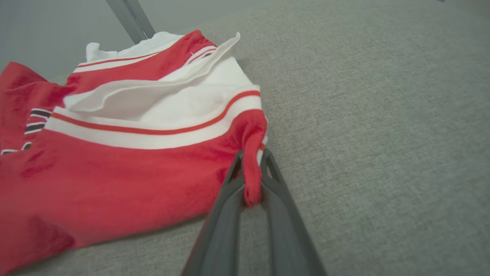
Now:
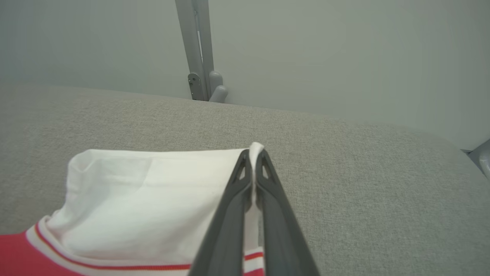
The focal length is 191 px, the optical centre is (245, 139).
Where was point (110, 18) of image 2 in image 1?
[59, 35]
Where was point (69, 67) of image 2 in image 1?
hidden
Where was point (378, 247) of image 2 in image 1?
[287, 32]
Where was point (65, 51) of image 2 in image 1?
hidden
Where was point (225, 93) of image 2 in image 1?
hidden
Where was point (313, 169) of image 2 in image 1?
[231, 23]
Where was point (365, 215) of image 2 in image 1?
[275, 24]
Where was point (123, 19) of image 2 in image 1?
[69, 32]
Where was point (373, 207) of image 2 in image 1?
[282, 19]
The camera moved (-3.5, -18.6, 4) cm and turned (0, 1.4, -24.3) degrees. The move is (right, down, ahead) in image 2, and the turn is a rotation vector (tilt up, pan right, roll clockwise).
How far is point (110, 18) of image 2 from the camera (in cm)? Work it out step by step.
In image 1: (59, 35)
Lens distortion: too large to triangulate
Depth by eye: about 46.3 cm
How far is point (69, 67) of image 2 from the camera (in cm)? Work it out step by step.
In image 1: hidden, so can't triangulate
Depth by eye: about 59.1 cm
